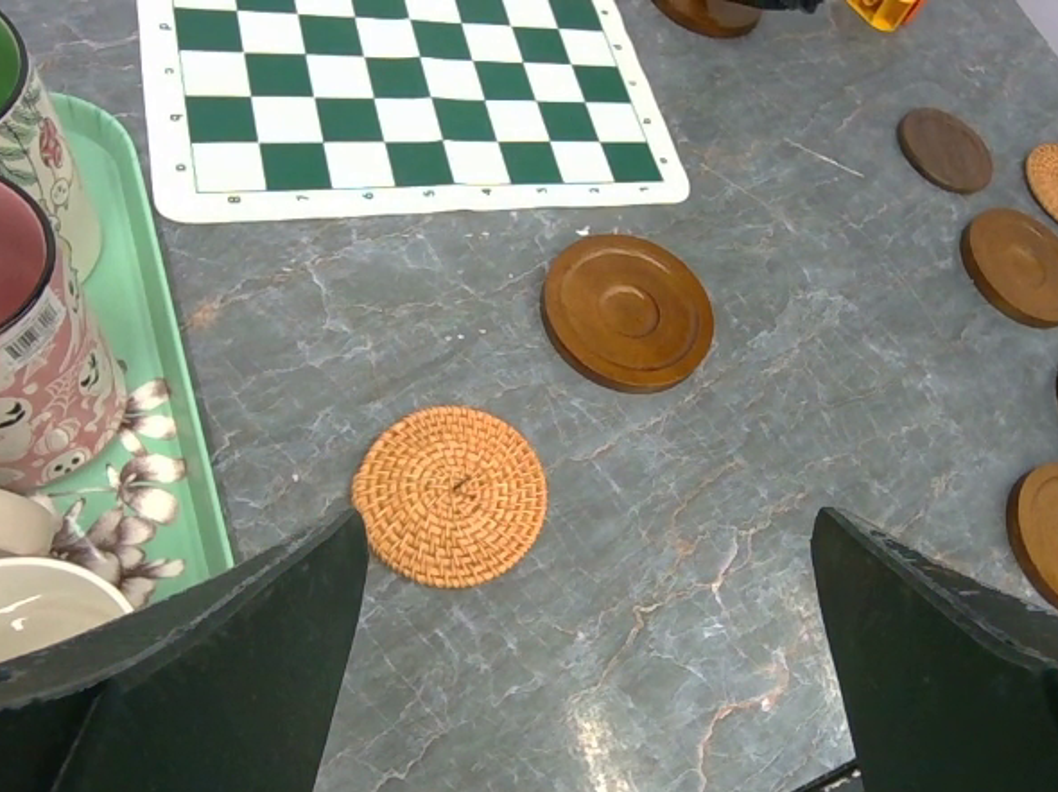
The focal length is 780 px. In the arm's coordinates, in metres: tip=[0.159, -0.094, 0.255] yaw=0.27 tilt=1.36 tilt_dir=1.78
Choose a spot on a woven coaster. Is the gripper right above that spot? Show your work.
Woven coaster: pixel (450, 500)
Spot straight below the gripper: (444, 706)
Offset right in the picture ≈ -0.006 m
Offset up in the picture ≈ 0.099 m
Picture right, in the arm's axes = (cos(yaw), sin(yaw)) = (cos(0.27), sin(0.27)) = (0.964, 0.267)
Picture up, in the arm's axes = (-sin(yaw), cos(yaw)) = (-0.267, 0.964)
Move = offset right · picture right + offset up · picture up = -0.006 · (0.964, 0.267) + 0.099 · (-0.267, 0.964) = (-0.032, 0.094) m
New position = tip + move = (0.159, -0.094) + (-0.032, 0.094) = (0.127, 0.000) m
Distance to move = √((-0.032)² + 0.094²) = 0.099 m
Lined up (within 0.02 m)? 0.099 ≥ 0.02, so no
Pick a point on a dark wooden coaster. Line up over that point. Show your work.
Dark wooden coaster: pixel (626, 296)
Spot straight below the gripper: (444, 706)
Offset right in the picture ≈ 0.091 m
Offset up in the picture ≈ 0.246 m
Picture right, in the arm's axes = (cos(yaw), sin(yaw)) = (cos(0.27), sin(0.27)) = (0.964, 0.267)
Picture up, in the arm's axes = (-sin(yaw), cos(yaw)) = (-0.267, 0.964)
Move = offset right · picture right + offset up · picture up = 0.091 · (0.964, 0.267) + 0.246 · (-0.267, 0.964) = (0.022, 0.261) m
New position = tip + move = (0.159, -0.094) + (0.022, 0.261) = (0.181, 0.167) m
Distance to move = √(0.022² + 0.261²) = 0.262 m
Lined up to begin with (within 0.02 m)? 0.262 ≥ 0.02, so no
